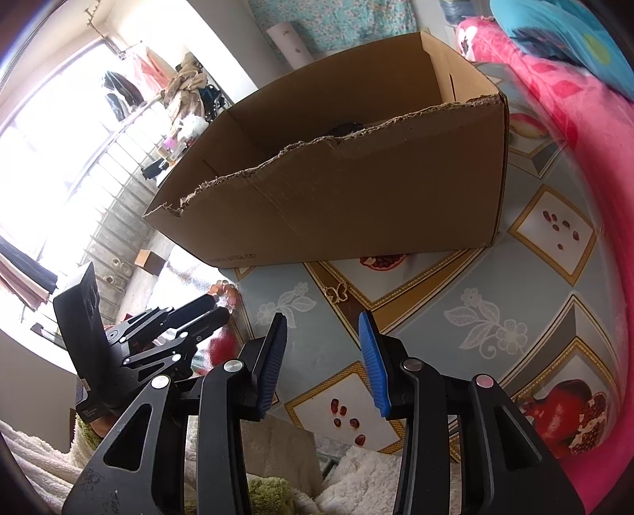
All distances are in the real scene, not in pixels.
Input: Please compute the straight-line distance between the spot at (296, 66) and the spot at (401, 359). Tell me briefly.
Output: It comes to 84.0 inches.
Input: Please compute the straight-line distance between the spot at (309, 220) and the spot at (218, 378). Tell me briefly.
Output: It comes to 4.3 inches.
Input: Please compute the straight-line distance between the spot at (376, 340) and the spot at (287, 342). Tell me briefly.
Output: It comes to 4.2 inches.
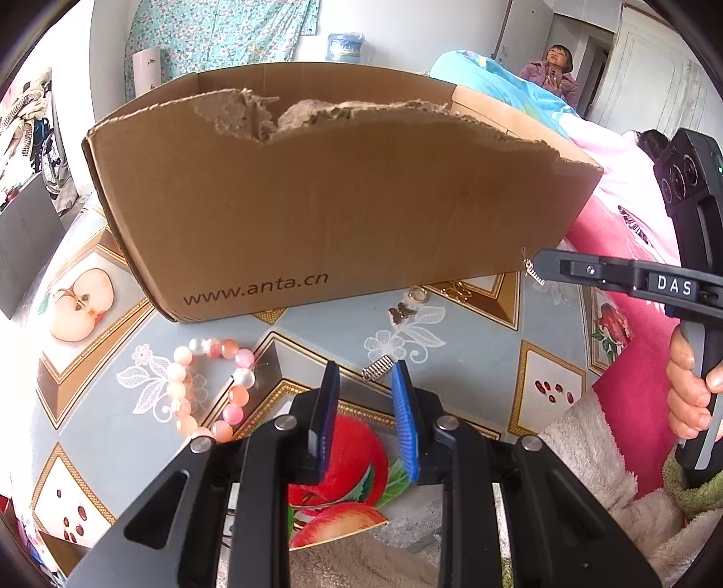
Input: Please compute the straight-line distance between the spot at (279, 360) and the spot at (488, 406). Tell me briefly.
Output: It comes to 4.4 inches.
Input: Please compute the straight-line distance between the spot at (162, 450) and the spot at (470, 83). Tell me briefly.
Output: It comes to 25.8 inches.
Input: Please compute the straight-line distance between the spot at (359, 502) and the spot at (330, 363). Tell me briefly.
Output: It comes to 2.5 inches.
